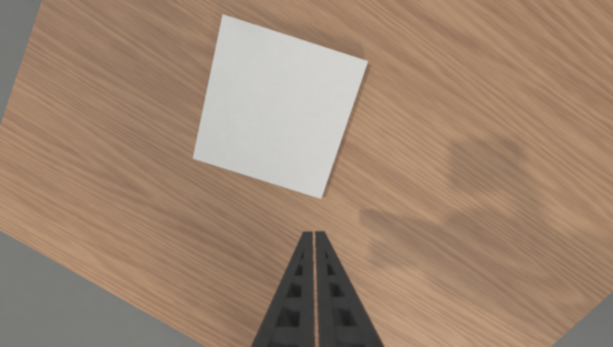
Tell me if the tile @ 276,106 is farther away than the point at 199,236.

no

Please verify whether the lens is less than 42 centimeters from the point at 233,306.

yes

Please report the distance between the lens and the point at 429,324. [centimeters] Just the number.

18.7

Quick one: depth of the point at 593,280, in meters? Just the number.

0.172

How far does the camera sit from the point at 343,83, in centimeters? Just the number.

14.7

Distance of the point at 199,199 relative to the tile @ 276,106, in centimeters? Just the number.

8.7

